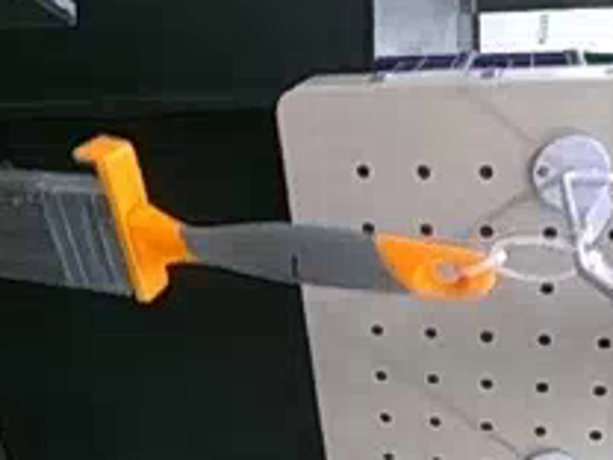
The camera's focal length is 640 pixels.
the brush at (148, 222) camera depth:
242 mm
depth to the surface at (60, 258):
259 mm
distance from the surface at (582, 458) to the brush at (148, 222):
254 mm
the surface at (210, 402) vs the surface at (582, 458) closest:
the surface at (582, 458)
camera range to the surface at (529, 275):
295 mm
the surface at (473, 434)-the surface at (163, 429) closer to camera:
the surface at (473, 434)
